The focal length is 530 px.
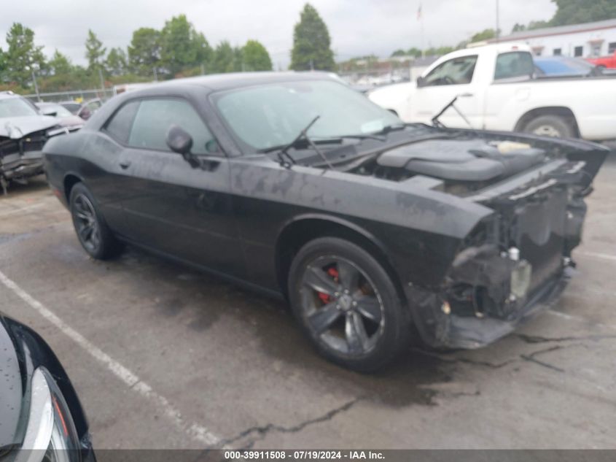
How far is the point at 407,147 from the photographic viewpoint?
3.56 metres

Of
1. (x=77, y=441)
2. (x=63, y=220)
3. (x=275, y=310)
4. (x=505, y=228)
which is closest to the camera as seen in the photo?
(x=77, y=441)

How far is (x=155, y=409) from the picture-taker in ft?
9.37

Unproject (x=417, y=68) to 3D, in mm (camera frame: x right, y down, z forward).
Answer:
(7614, -11269, 37031)

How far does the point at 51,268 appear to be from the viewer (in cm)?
515

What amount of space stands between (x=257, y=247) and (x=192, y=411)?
103cm

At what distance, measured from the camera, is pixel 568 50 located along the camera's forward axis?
148 feet

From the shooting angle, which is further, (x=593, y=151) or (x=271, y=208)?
(x=593, y=151)

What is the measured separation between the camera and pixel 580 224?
3.46m

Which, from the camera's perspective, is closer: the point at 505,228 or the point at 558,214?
the point at 505,228

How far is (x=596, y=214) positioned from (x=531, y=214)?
3369mm

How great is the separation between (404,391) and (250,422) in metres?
0.82

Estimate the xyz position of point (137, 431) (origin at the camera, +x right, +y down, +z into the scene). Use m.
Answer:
(-0.86, 1.01, 2.69)

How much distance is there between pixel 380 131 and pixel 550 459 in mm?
2490

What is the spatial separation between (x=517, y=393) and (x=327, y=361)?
105cm

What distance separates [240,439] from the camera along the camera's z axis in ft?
8.43

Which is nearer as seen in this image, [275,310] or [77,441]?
[77,441]

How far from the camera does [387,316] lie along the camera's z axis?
274 centimetres

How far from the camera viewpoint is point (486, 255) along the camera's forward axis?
8.38 ft

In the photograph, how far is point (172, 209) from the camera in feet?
12.6

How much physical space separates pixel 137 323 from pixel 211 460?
1.65 m

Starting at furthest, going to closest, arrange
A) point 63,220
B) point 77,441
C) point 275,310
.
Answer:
point 63,220
point 275,310
point 77,441

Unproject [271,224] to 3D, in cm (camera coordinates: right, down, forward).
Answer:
(-22, -4, 317)
